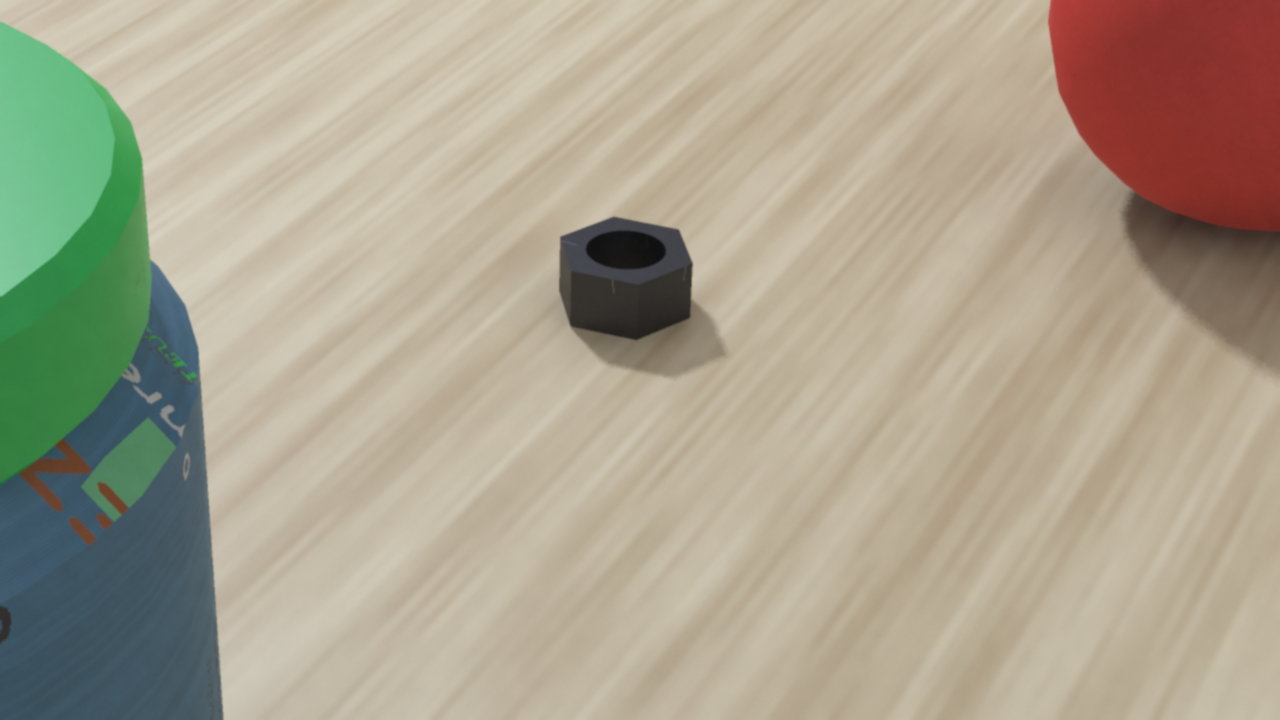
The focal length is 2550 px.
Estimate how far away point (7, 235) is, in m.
0.188
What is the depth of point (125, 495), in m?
0.194
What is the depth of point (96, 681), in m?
0.195
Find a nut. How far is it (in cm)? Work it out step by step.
Location: (625, 278)
Edges: (559, 276), (691, 280)
Apparent size = √((691 − 559)² + (280 − 276)²) = 132 px
Actual size ≈ 2.1 cm
Distance = focal length × actual size / apparent size = 2550 × 2.1 / 132 = 40.6 cm
